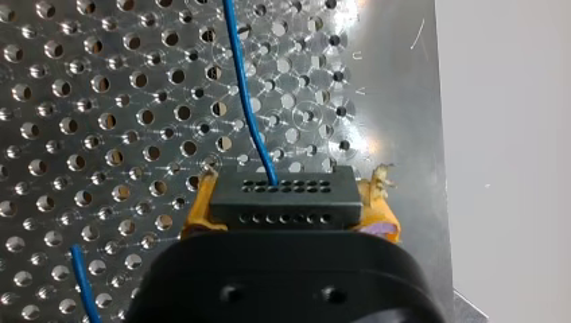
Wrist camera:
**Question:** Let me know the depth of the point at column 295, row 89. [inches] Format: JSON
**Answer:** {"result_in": 9.2}

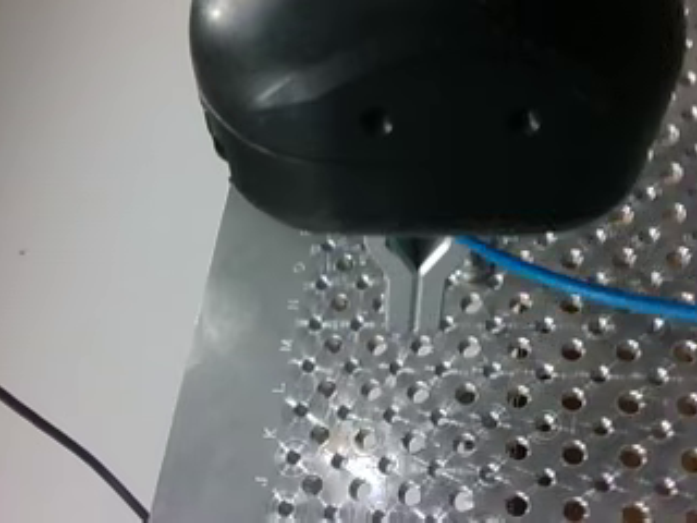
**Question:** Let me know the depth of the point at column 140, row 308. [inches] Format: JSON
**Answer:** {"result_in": 13.2}

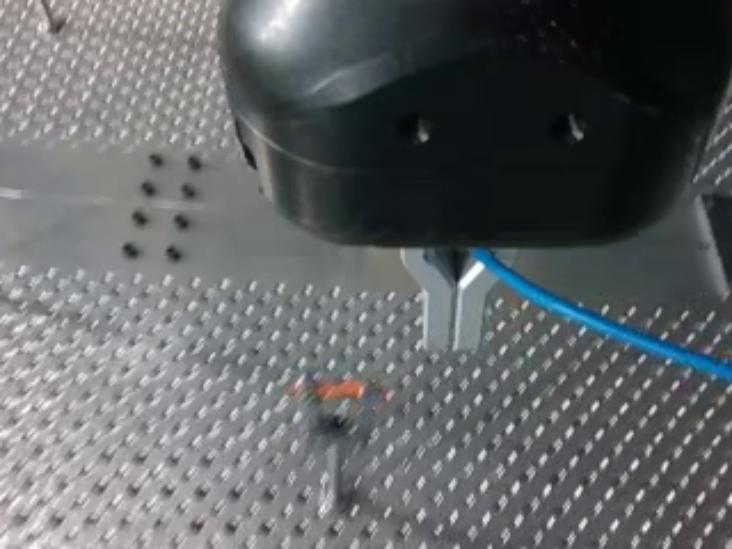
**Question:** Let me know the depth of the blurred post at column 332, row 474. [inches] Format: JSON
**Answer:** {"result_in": 16.6}

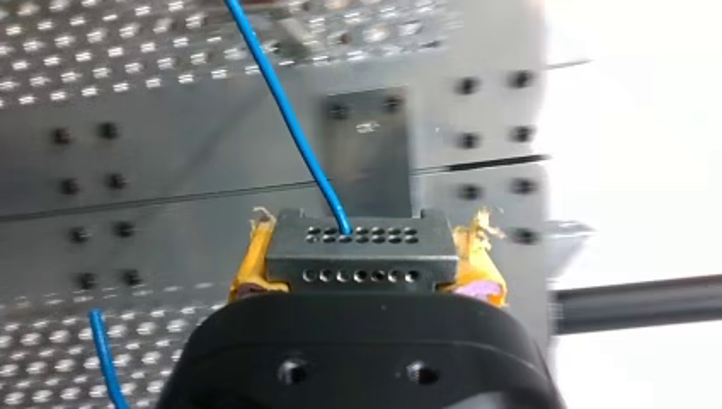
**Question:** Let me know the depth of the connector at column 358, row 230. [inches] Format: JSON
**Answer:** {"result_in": 4.9}

